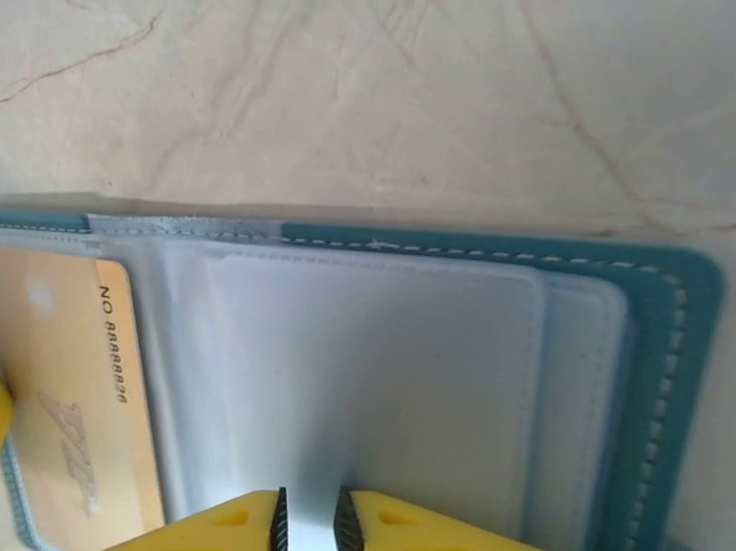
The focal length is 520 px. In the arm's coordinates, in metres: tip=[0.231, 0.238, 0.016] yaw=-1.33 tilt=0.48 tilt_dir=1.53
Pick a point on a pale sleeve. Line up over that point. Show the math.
Pale sleeve: pixel (379, 372)
Where the gripper would land: (328, 497)
Gap right in the image ≈ 0.009 m
Gap up in the image ≈ 0.028 m
Image right, in the arm's axes = (cos(yaw), sin(yaw)) = (cos(-1.33), sin(-1.33)) = (0.238, -0.971)
Image up, in the arm's axes = (-sin(yaw), cos(yaw)) = (0.971, 0.238)
Move = gap right × image right + gap up × image up = 0.009 × (0.238, -0.971) + 0.028 × (0.971, 0.238) = (0.029, -0.002) m
New position = tip + move = (0.231, 0.238) + (0.029, -0.002) = (0.260, 0.236) m
Length of the move = √(0.029² + (-0.002)²) = 0.029 m
Lined up to begin with (within 0.02 m)? 0.029 ≥ 0.02, so no
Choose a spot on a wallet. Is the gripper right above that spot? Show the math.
Wallet: pixel (671, 398)
Where the gripper would land: (328, 497)
Gap right in the image ≈ 0.048 m
Gap up in the image ≈ 0.031 m
Image right, in the arm's axes = (cos(yaw), sin(yaw)) = (cos(-1.33), sin(-1.33)) = (0.238, -0.971)
Image up, in the arm's axes = (-sin(yaw), cos(yaw)) = (0.971, 0.238)
Move = gap right × image right + gap up × image up = 0.048 × (0.238, -0.971) + 0.031 × (0.971, 0.238) = (0.042, -0.039) m
New position = tip + move = (0.231, 0.238) + (0.042, -0.039) = (0.273, 0.199) m
Length of the move = √(0.042² + (-0.039)²) = 0.057 m
Lined up (within 0.02 m)? 0.057 ≥ 0.02, so no
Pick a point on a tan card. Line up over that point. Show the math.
Tan card: pixel (60, 398)
Where the gripper would land: (328, 497)
Gap right in the image ≈ -0.072 m
Gap up in the image ≈ 0.005 m
Image right, in the arm's axes = (cos(yaw), sin(yaw)) = (cos(-1.33), sin(-1.33)) = (0.238, -0.971)
Image up, in the arm's axes = (-sin(yaw), cos(yaw)) = (0.971, 0.238)
Move = gap right × image right + gap up × image up = -0.072 × (0.238, -0.971) + 0.005 × (0.971, 0.238) = (-0.012, 0.071) m
New position = tip + move = (0.231, 0.238) + (-0.012, 0.071) = (0.219, 0.309) m
Length of the move = √((-0.012)² + 0.071²) = 0.072 m
Lined up to begin with (within 0.02 m)? 0.072 ≥ 0.02, so no
